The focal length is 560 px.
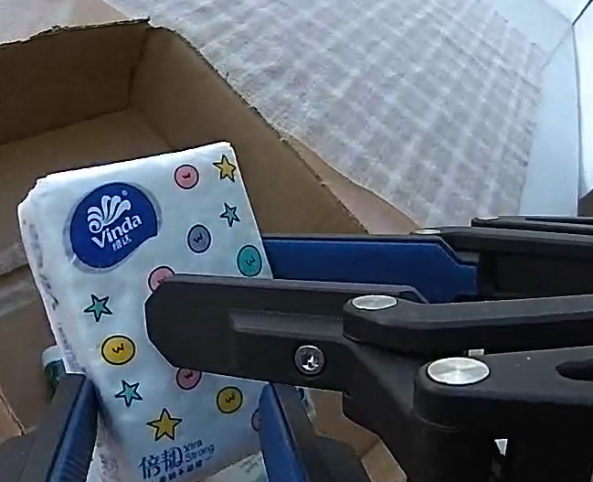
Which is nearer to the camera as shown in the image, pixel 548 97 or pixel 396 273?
pixel 396 273

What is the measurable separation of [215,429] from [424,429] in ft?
0.243

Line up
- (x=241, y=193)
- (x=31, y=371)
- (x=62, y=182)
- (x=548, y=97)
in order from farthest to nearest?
(x=548, y=97) → (x=31, y=371) → (x=241, y=193) → (x=62, y=182)

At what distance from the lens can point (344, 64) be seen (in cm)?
49.7

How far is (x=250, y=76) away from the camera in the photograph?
419mm

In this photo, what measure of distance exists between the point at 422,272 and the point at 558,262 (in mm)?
34

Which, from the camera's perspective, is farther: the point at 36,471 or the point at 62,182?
the point at 62,182

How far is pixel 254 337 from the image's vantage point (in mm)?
93

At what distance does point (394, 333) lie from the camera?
75mm

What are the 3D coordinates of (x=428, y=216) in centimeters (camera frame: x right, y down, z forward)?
(10.0, -1.8, 41.3)

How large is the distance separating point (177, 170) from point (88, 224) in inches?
0.95

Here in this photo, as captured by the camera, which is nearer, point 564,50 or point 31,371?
point 31,371

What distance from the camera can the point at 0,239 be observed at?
0.241m

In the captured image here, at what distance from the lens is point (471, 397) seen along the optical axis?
0.056 metres

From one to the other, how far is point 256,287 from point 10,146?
0.237 meters

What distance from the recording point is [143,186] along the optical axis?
0.118 metres

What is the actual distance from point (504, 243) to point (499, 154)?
1.437ft

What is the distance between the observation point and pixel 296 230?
11.21 inches

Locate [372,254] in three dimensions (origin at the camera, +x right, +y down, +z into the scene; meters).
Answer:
(0.018, 0.003, 0.135)

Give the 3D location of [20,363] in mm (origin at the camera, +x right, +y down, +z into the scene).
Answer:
(-115, 53, 213)

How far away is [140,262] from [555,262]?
9.6 cm

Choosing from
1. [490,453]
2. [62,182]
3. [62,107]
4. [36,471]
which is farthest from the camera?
[62,107]

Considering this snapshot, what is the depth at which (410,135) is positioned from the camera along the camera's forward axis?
470 mm
